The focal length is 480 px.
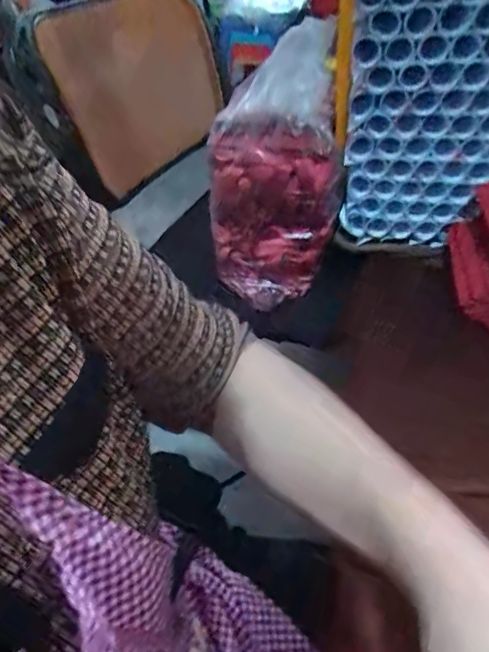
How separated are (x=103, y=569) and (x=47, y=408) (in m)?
0.079

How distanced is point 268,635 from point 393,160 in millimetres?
489

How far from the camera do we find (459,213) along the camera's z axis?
0.563 metres

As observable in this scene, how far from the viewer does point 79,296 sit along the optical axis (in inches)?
9.43

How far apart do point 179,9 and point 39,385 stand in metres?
0.914

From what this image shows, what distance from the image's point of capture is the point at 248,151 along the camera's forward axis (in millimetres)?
550

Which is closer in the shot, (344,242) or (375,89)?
(375,89)

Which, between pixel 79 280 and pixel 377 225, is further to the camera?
pixel 377 225

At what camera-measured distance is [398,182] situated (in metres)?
0.556

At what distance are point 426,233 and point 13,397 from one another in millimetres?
520

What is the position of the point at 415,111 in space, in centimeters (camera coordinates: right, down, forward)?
(17.2, -21.7, 48.0)

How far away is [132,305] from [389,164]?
1.351 feet

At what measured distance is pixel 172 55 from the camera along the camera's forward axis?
911mm

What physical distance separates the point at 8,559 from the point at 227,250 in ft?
1.702

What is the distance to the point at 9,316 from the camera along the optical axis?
20.6 cm

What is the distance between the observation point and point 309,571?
47.8 cm

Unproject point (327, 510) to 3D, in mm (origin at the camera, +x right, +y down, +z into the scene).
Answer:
(46, 102, 264)

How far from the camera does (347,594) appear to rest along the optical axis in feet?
1.521

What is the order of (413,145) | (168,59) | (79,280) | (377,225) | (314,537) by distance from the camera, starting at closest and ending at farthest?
(79,280), (314,537), (413,145), (377,225), (168,59)

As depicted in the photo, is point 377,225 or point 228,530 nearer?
point 228,530

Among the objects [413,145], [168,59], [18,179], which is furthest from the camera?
[168,59]

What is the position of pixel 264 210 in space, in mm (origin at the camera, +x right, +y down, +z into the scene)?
(26, -148, 607)

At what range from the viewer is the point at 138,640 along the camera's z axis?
242 mm
